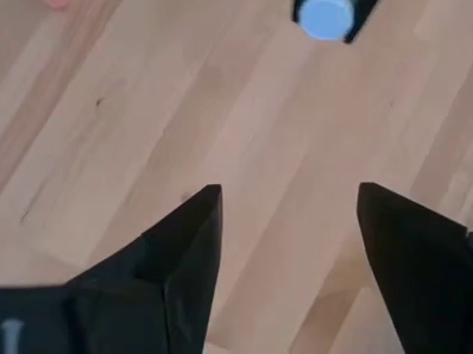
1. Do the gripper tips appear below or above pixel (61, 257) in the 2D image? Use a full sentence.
The gripper tips appear above pixel (61, 257) in the 2D image.
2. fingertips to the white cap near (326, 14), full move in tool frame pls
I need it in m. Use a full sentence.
To touch the white cap near (326, 14), the robot must shift its gripper 0.023 metres right, 0.046 metres up and 0.105 metres forward.
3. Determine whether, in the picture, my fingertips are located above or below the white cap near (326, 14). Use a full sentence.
In the picture, the fingertips are below the white cap near (326, 14).
